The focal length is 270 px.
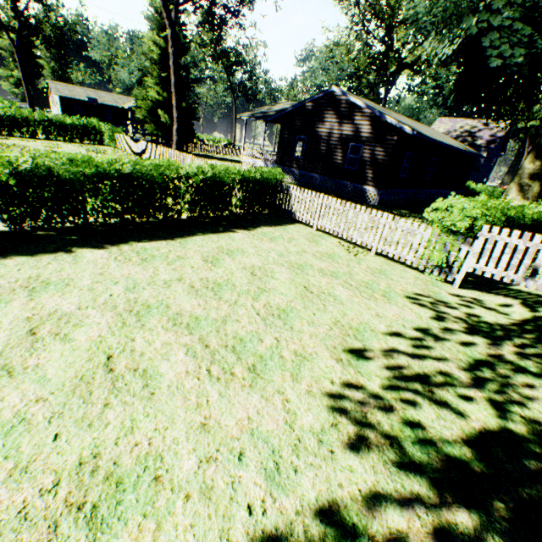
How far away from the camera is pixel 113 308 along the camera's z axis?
14.8ft

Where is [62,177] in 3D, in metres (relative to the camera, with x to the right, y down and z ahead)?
(-4.88, -2.19, 6.33)

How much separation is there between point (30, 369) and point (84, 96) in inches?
2593

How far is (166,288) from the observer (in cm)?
532

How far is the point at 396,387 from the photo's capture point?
388cm

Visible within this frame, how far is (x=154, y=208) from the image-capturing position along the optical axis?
8219 mm

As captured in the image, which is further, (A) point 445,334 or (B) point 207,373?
(A) point 445,334

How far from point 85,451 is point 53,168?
6214 mm

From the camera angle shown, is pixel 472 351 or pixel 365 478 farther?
pixel 472 351

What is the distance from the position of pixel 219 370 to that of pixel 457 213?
7138 millimetres

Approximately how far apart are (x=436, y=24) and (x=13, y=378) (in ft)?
84.3

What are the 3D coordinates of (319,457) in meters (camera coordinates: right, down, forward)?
(0.51, 1.95, 2.84)

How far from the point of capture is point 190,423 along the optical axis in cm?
296

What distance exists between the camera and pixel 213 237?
27.1 ft

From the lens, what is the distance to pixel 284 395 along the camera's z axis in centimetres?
347

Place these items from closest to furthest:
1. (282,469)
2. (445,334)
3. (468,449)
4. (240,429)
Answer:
(282,469) → (240,429) → (468,449) → (445,334)

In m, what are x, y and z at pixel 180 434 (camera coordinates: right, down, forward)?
(-0.94, 1.71, 2.84)

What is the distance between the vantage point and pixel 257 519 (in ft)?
7.55

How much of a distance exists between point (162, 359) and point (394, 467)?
9.97 feet

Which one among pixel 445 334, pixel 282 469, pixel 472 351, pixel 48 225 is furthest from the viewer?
pixel 48 225

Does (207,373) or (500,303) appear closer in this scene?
(207,373)

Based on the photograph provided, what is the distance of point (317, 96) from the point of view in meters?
19.2

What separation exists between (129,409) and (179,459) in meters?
0.83
